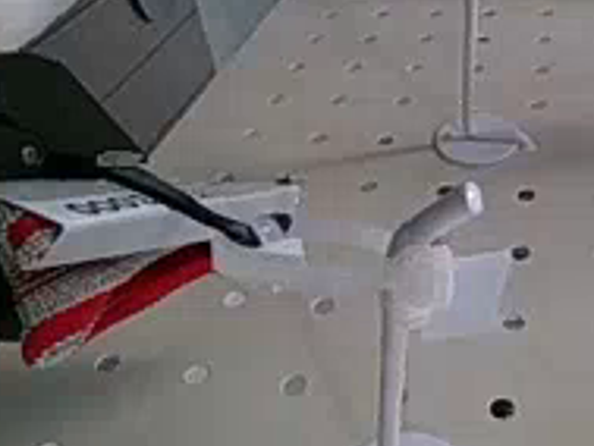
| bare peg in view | Y |
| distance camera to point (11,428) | 20.4 cm |
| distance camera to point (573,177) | 23.2 cm |
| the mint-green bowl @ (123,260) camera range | not visible |
